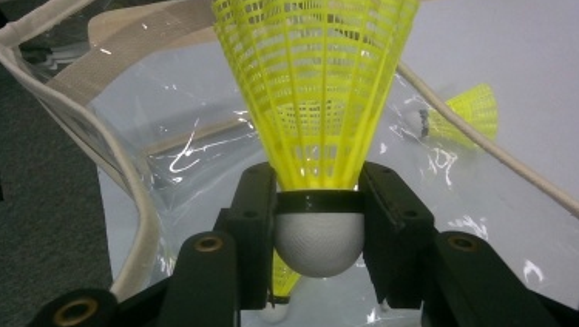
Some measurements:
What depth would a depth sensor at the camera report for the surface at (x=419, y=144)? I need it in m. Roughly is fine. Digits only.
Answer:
0.35
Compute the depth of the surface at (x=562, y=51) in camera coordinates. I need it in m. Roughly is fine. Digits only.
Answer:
0.42
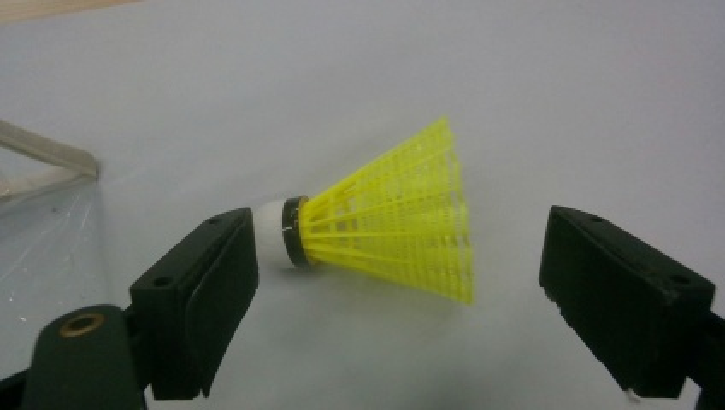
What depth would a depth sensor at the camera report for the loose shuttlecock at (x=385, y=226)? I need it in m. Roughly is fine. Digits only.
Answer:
0.12
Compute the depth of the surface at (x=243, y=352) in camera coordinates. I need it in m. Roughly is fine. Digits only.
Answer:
0.14
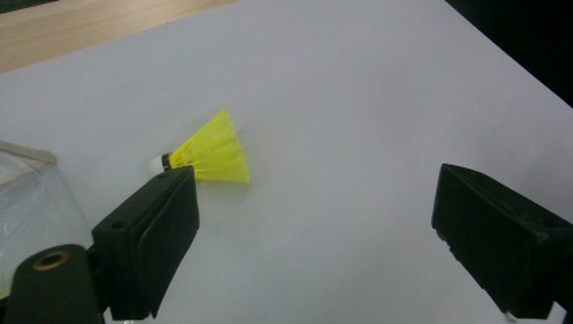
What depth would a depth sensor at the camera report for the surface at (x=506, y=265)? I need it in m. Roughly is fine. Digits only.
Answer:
0.07
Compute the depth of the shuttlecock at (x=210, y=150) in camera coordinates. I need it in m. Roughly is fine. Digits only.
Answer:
0.23
